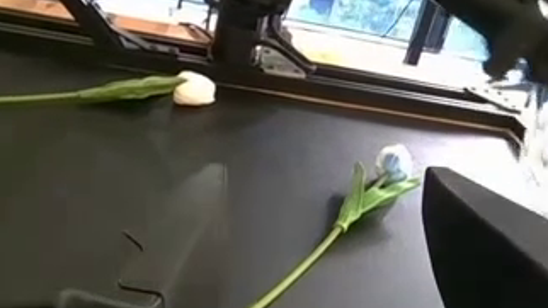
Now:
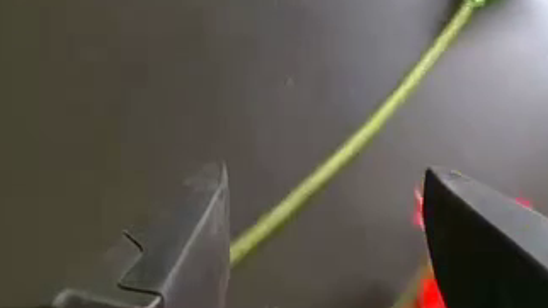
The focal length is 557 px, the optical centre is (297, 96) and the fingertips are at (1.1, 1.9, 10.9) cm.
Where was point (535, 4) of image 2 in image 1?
[385, 232]
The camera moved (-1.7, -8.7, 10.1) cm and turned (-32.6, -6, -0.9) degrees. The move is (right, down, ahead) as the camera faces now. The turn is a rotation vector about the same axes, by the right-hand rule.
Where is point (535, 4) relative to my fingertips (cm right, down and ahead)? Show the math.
In image 1: (385, 232)
Lens distortion: small
With the camera's turn undone = (385, 232) rotated by (32.6, 6, 0.9) degrees = (451, -93)
Parallax in y = -93 - 4 = -97 px
Pixels from centre = -93 - 96 = -189 px
Depth = (focal length * move down - pixels from centre * move ahead) / parallax = (557 * (-8.7) - (-189) * 10.1) / (-97) = (-4845.9 - (-1908.9)) / (-97) = -2937 / (-97) = 30.3 cm
Right of the camera = (x - centre x) * depth / focal length = (535 - 297) * 30.3 / 557 = 12.9 cm
Down from the camera = (y - centre y) * depth / focal length = (4 - 96) * 30.3 / 557 = -5.0 cm
Offset = (right, down, depth) - fingertips = (12.9, -5.0, 30.3) - (1.1, 1.9, 10.9) = (11.8, -6.9, 19.4) cm
Between the fingers? no
